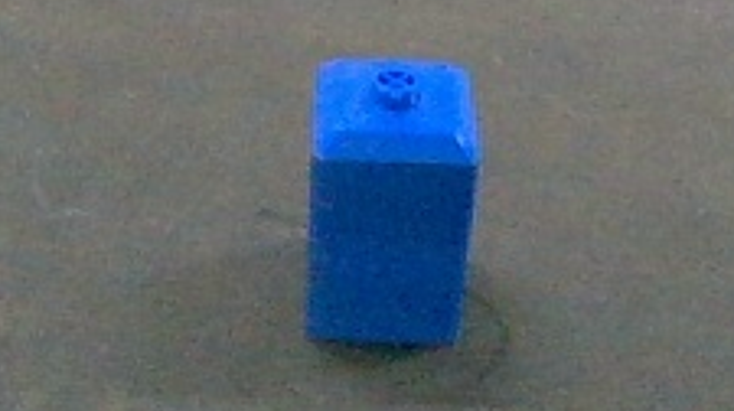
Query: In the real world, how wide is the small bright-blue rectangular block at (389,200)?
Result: 4.5cm
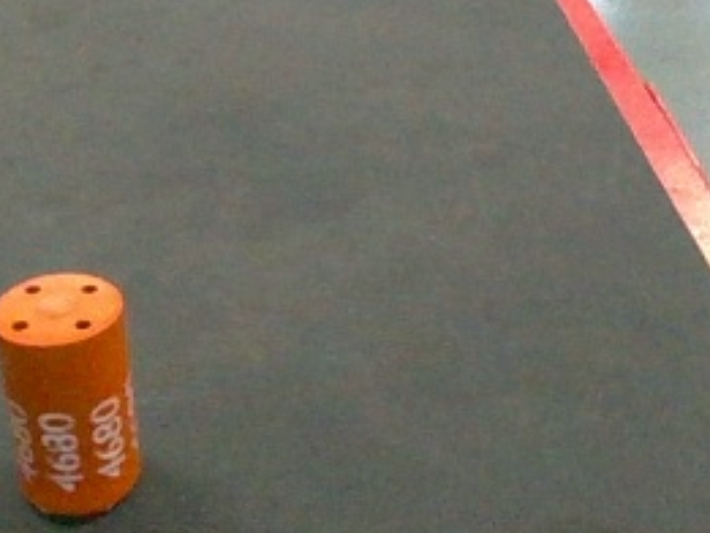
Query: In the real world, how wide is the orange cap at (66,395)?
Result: 4.1cm
